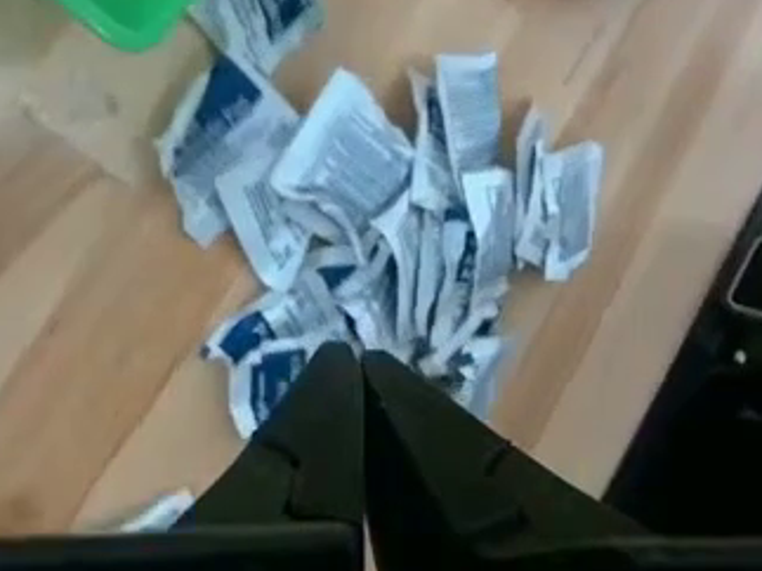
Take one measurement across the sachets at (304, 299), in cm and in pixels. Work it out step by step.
Real size ≈ 13.5 cm
Opposite edges: (238, 429), (420, 72)
Size in pixels = √((420 - 238)² + (429 - 72)²) = 401 px
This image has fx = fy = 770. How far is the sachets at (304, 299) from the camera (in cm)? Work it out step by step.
Depth = focal length · real size / size in pixels = 770 · 13.5 / 401 = 25.9 cm
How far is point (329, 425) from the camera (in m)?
0.079
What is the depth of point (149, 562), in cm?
3.5
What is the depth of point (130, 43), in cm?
15.9
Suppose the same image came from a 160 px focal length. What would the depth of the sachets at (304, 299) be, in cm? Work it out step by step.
Depth = focal length · real size / size in pixels = 160 · 13.5 / 401 = 5.4 cm
